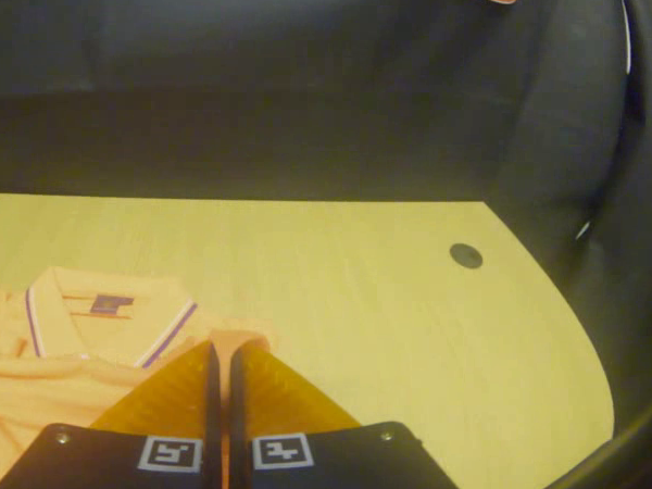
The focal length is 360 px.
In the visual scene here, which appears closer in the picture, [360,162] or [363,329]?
[363,329]

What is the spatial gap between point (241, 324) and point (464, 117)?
461mm

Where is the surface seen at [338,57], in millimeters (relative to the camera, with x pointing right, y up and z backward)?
(31, 259, -378)

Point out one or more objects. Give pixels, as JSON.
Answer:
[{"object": "shirt", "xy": [3, 389]}]

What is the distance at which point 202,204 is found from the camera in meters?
0.449

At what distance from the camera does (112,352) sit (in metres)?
0.245

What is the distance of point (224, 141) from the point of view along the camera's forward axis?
1.366ft

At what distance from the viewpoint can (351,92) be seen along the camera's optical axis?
1.365 ft

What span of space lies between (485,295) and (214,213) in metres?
0.379

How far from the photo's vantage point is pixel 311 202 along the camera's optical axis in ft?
1.661

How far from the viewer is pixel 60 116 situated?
32.0 cm

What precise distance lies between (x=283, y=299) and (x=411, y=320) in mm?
142

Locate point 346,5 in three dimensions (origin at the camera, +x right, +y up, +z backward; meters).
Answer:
(0.050, 0.319, -0.331)

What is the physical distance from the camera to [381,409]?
0.276 metres

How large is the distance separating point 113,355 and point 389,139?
45.6 centimetres

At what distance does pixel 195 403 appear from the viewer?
0.313 ft

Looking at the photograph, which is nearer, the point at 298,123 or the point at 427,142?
the point at 298,123

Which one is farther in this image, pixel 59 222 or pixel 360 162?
pixel 360 162
